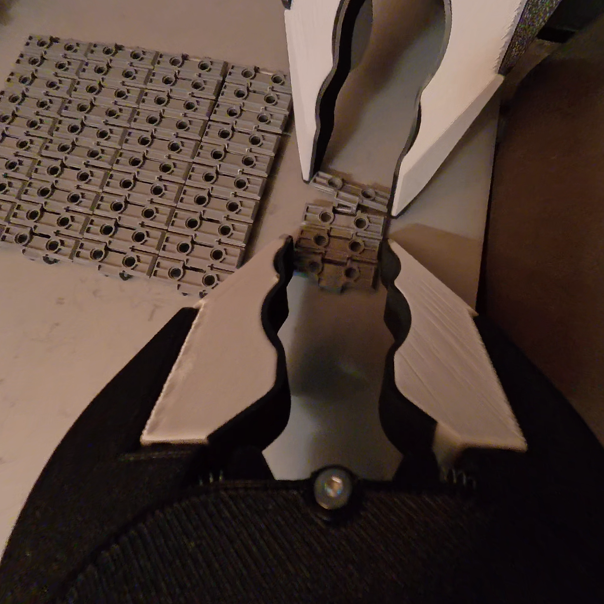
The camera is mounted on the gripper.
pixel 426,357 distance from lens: 8 cm
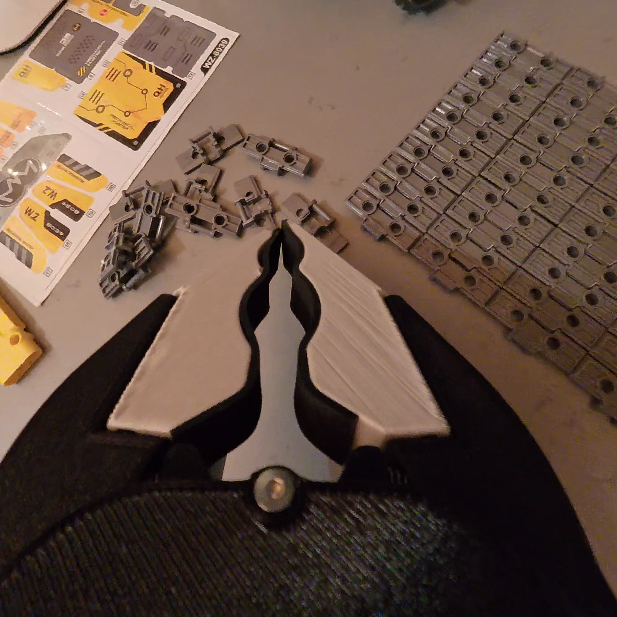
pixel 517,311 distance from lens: 16 cm
